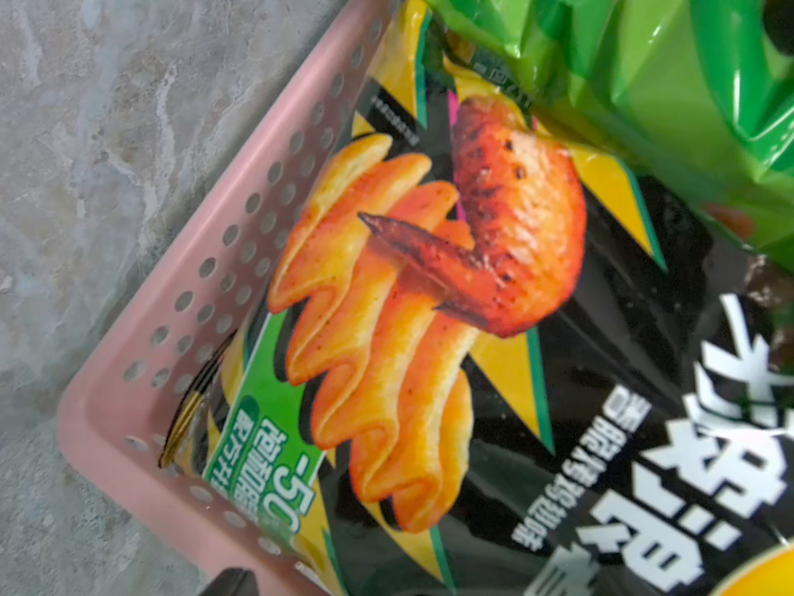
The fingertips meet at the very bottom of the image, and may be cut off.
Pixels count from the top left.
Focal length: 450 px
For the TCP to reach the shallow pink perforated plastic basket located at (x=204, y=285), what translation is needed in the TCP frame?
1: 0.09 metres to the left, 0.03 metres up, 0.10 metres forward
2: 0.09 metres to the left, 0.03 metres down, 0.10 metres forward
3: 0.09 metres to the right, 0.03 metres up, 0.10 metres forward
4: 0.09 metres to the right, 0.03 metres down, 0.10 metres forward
1
